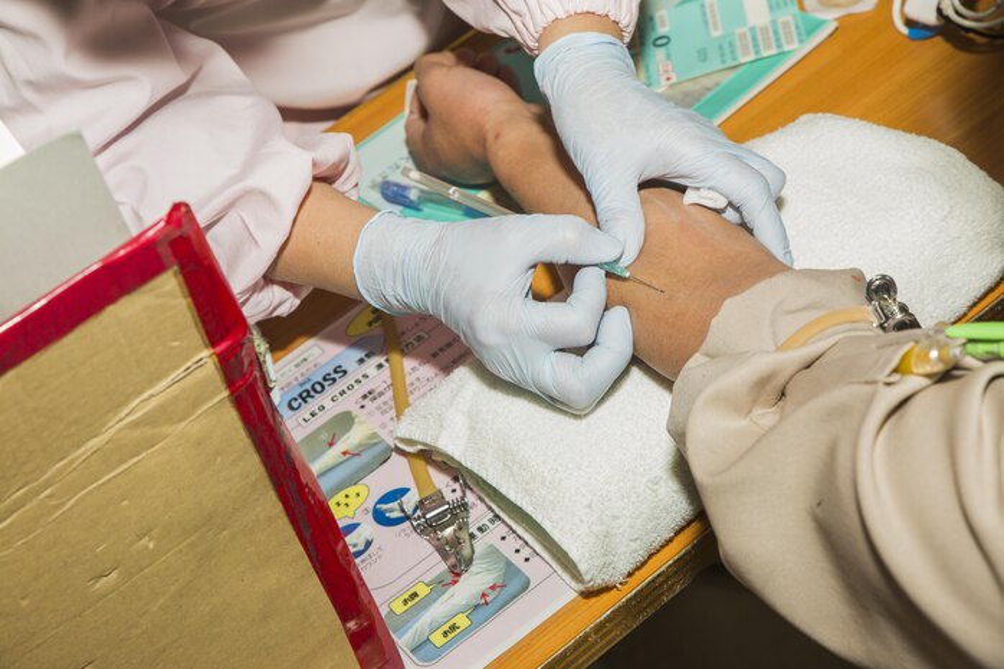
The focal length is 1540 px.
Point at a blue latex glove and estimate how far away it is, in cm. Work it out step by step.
Location: (502, 295)
Endpoints: (361, 235), (629, 350)
Size in the image = √((629 − 361)² + (350 − 235)²) = 292 px
Real size ≈ 17.0 cm
Distance from the camera = focal length × real size ÷ size in the image = 1540 × 17.0 ÷ 292 = 89.7 cm
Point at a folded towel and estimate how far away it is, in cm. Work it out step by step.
Location: (564, 466)
Endpoints: (414, 403), (688, 518)
Size in the image = √((688 − 414)² + (518 − 403)²) = 297 px
Real size ≈ 16.9 cm
Distance from the camera = focal length × real size ÷ size in the image = 1540 × 16.9 ÷ 297 = 87.6 cm
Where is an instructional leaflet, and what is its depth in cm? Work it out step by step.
Location: (380, 479)
Endpoints: (322, 333), (492, 658)
Size in the image = √((492 − 322)² + (658 − 333)²) = 367 px
Real size ≈ 22.5 cm
Distance from the camera = focal length × real size ÷ size in the image = 1540 × 22.5 ÷ 367 = 94.4 cm
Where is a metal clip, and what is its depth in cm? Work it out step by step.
Location: (445, 527)
Endpoints: (429, 495), (466, 570)
Size in the image = √((466 − 429)² + (570 − 495)²) = 84 px
Real size ≈ 4.9 cm
Distance from the camera = focal length × real size ÷ size in the image = 1540 × 4.9 ÷ 84 = 89.8 cm
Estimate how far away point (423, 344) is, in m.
1.031
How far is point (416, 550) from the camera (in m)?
0.922
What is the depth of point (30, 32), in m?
0.945
